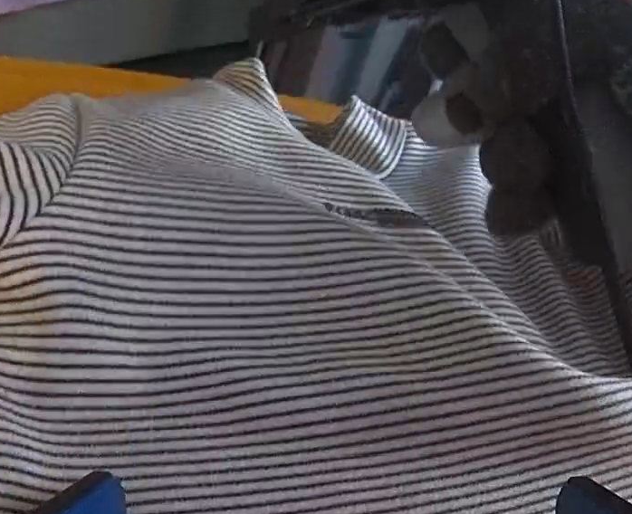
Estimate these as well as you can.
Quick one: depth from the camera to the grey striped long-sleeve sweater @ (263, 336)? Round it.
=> Around 19 cm
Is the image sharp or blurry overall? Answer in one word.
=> Blurry
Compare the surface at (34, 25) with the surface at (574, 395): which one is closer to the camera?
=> The surface at (574, 395)
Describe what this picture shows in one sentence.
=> A light garment with thin dark stripes and a high collar is spread out in front of the camera, with a dark robotic-looking device at the upper right.
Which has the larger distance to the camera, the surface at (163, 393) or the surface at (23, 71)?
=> The surface at (23, 71)
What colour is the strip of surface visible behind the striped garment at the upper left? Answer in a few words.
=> Orange-yellow
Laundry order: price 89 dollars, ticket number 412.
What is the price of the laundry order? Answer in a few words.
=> 89 dollars
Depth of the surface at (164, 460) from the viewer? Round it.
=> Around 16 cm
